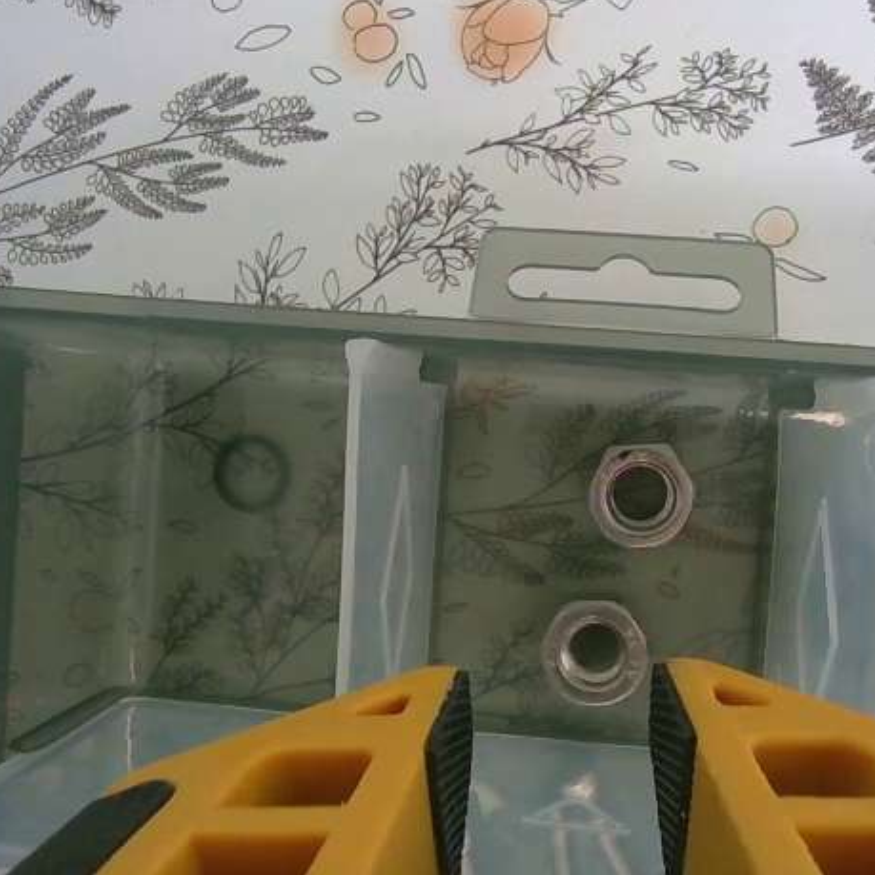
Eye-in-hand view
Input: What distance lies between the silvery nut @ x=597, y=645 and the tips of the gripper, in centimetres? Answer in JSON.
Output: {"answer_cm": 5.7}
